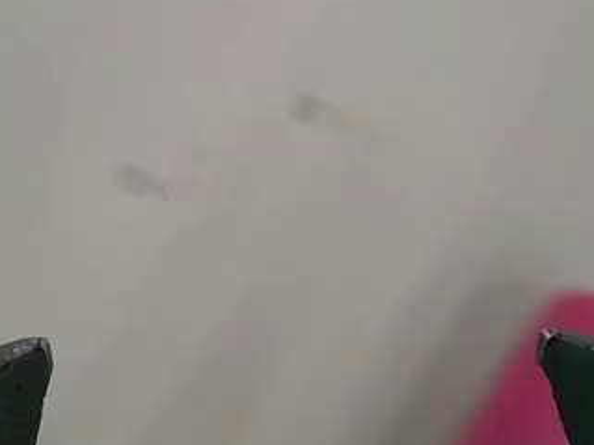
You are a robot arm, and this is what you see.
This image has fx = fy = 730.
Q: Give me the depth of the spot at pixel (295, 365).
A: Roughly 0.183 meters from the viewpoint.
Q: Distance of the spot at pixel (30, 343) from the lens?
A: Around 0.093 meters.
Q: Roughly how far is the spot at pixel (159, 341) from the spot at pixel (313, 263) in the actual scene?
A: About 0.046 meters.
Q: From this vantage point, how far off is the spot at pixel (146, 203)?
A: It's 0.204 meters away.
Q: Tell me the distance from the viewpoint to the spot at pixel (313, 263).
A: I'd say 0.195 meters.
Q: How far is the spot at pixel (30, 343) away from the spot at pixel (295, 365)?
A: It comes to 0.098 meters.
Q: depth from camera for the spot at pixel (397, 341)
A: About 0.184 meters from the camera.
Q: I want to know how far the spot at pixel (159, 341) is from the camera.
A: Maybe 0.186 meters.
